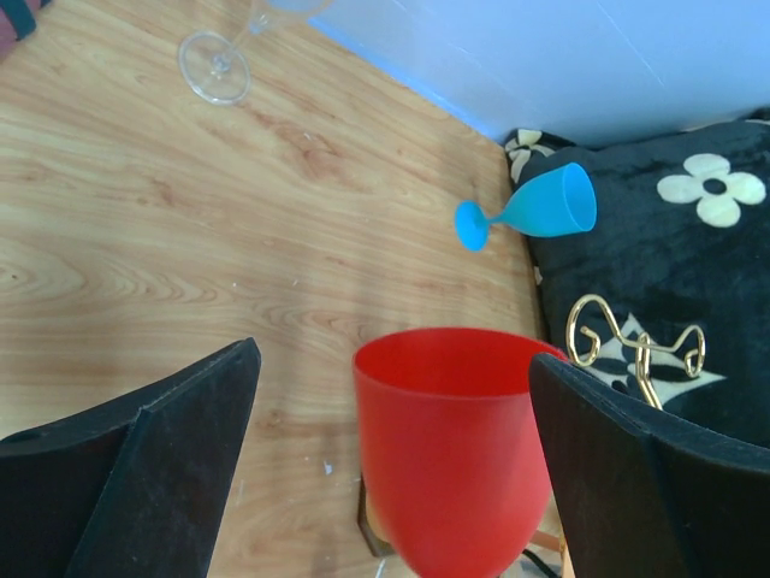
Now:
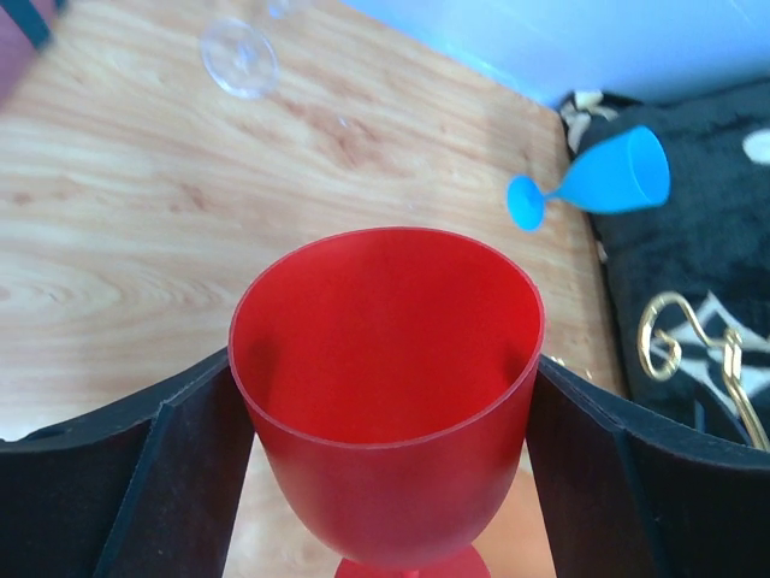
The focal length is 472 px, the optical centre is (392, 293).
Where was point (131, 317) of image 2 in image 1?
[93, 303]
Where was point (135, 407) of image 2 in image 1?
on the gripper
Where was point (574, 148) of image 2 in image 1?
[515, 179]
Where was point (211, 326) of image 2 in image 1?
[171, 318]
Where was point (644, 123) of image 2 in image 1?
[576, 161]
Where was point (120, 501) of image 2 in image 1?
on the gripper
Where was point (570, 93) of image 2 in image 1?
[514, 131]
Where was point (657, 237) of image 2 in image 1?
[586, 263]
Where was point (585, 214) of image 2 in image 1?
[523, 239]
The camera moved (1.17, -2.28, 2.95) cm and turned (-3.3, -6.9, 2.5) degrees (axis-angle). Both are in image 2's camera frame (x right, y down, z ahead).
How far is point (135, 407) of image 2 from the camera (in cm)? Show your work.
In image 1: it moves with the camera, so can't triangulate
Depth ≈ 8.9 cm
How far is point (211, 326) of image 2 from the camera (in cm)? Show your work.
In image 1: (171, 318)
Lens distortion: small
With the camera's turn undone = (171, 318) rotated by (3.3, 6.9, -2.5) degrees = (238, 298)
Disparity in y = 298 - 326 = -28 px
Pixels from centre = 298 - 293 = 5 px
Depth = (focal length × move down - pixels from centre × move ahead) / disparity = (472 × (-2.28) - 5 × 2.95) / (-28) = (-1076.16 - 14.75) / (-28) = -1090.91 / (-28) = 39.0 cm
